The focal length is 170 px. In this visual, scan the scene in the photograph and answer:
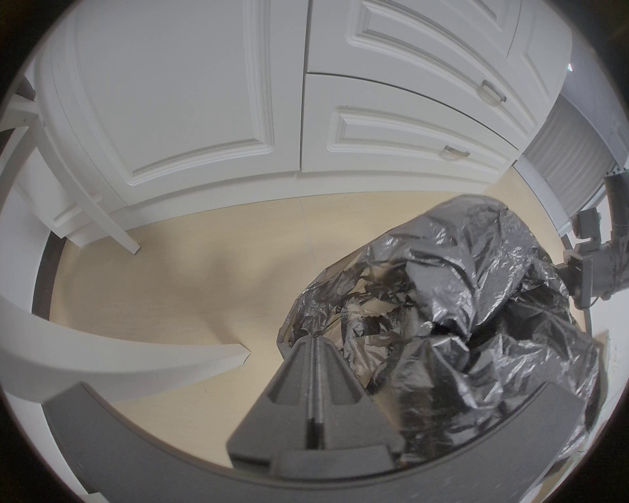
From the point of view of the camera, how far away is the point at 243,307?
0.899 ft

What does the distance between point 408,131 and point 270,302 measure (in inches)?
16.71

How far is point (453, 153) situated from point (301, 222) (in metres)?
0.432

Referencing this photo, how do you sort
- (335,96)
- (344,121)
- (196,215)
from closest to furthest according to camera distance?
(335,96), (344,121), (196,215)

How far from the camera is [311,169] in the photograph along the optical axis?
0.323 m

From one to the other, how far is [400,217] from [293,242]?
278 millimetres

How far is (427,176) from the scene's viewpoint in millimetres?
401

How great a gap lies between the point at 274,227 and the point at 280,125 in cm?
19.6

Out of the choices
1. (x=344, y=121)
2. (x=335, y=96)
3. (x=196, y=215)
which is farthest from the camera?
(x=196, y=215)

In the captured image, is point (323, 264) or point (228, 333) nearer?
point (228, 333)

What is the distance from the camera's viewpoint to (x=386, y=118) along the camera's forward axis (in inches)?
9.56

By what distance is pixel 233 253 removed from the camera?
1.042 feet

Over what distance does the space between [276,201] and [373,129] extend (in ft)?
0.847

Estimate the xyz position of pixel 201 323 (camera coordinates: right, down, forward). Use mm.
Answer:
(-197, 125, 254)

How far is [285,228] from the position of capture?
354 mm

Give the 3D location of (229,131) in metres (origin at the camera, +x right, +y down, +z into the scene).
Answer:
(-0.133, -0.190, 0.216)

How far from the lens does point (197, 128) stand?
0.629 feet

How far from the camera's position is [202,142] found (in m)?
0.216

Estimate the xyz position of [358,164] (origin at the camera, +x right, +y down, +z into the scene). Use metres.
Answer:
(0.096, -0.187, 0.332)

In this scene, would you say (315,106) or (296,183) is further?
(296,183)

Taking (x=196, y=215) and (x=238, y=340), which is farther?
(x=196, y=215)

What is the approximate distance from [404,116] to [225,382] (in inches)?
22.01

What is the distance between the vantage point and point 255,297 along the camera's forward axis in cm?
28.3
